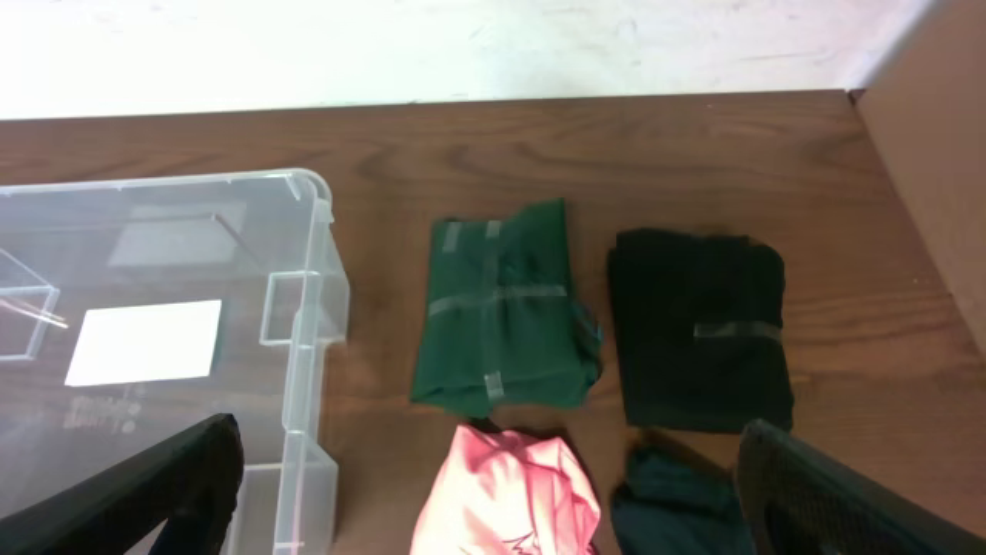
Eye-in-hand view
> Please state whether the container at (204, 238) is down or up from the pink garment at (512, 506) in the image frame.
Up.
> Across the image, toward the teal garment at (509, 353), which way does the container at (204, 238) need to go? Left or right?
Right.
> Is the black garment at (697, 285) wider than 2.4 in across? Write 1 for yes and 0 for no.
1
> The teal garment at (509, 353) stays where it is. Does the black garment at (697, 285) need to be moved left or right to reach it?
Left.
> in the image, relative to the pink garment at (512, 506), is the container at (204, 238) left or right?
Left.
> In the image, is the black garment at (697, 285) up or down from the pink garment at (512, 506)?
Up.
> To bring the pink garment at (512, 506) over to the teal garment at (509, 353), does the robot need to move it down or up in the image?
Up.
